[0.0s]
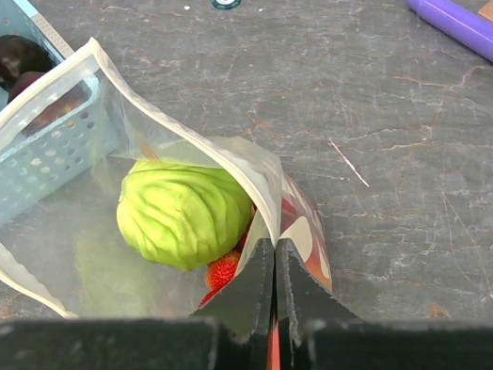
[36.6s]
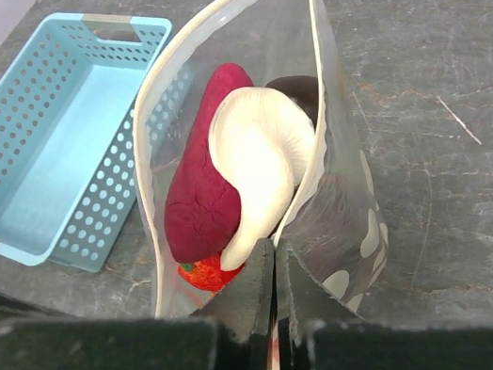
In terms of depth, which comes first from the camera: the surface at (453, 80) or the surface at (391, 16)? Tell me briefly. The surface at (453, 80), I think.
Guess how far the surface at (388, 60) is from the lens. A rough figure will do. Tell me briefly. 447 mm or so.
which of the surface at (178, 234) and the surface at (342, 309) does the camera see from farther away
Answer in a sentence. The more distant is the surface at (178, 234).
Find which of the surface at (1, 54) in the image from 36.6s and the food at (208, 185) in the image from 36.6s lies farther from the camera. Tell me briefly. the surface at (1, 54) in the image from 36.6s
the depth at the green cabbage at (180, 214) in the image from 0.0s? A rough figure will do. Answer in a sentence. I'd estimate 266 mm.
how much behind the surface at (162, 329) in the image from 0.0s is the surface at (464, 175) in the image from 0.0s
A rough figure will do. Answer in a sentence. I'd say 365 mm.
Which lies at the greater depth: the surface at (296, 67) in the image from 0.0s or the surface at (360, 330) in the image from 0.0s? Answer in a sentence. The more distant is the surface at (296, 67) in the image from 0.0s.
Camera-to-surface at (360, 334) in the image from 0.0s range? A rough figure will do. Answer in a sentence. It's 32 mm away.
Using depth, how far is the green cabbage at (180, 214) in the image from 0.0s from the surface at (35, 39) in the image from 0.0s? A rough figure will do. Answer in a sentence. I'd say 356 mm.
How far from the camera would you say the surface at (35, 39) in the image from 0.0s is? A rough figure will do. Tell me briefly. Around 494 mm.
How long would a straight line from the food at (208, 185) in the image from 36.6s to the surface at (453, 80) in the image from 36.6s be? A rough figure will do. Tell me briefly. roughly 332 mm
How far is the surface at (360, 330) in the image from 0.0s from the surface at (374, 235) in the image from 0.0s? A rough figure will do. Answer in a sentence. That's roughly 366 mm.
